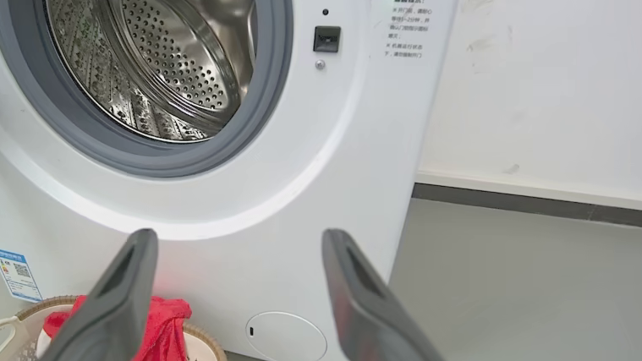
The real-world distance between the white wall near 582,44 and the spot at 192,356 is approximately 0.918m.
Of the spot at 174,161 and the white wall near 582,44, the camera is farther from the white wall near 582,44.
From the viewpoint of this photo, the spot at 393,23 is 0.364m away.
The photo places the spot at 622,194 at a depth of 1.057m.
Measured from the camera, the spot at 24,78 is 0.449m away.
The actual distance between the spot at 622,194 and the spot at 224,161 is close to 0.969m.
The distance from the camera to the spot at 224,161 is 0.470m.
